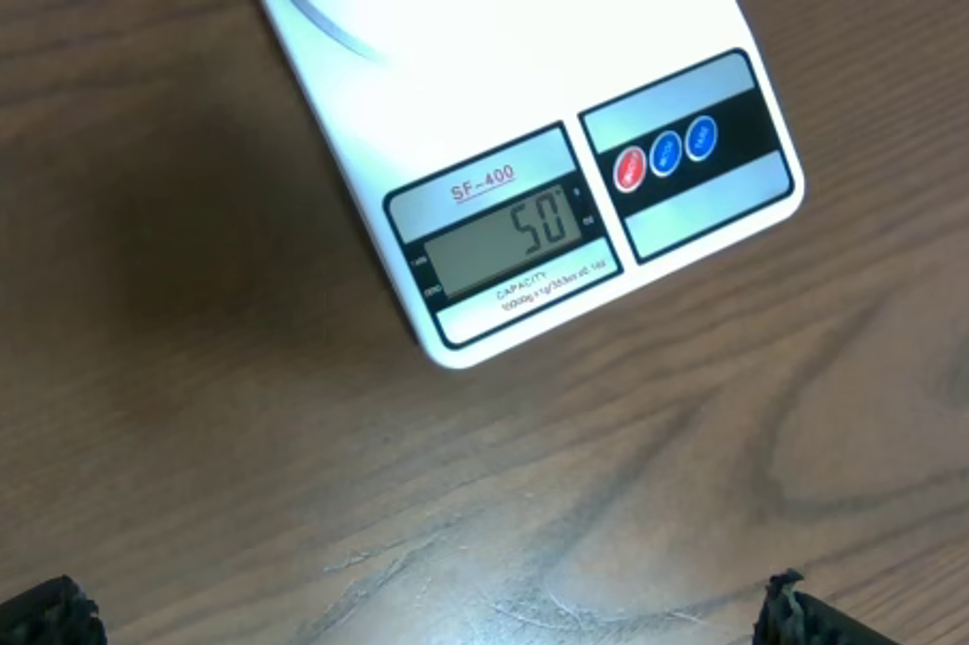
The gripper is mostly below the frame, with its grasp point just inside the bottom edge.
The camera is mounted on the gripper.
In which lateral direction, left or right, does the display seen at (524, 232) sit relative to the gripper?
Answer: right
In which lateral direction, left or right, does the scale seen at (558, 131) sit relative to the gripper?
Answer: right
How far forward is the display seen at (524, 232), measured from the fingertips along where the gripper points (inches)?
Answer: 6.3 inches
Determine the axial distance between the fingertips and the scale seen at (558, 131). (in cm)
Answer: 17.5 centimetres
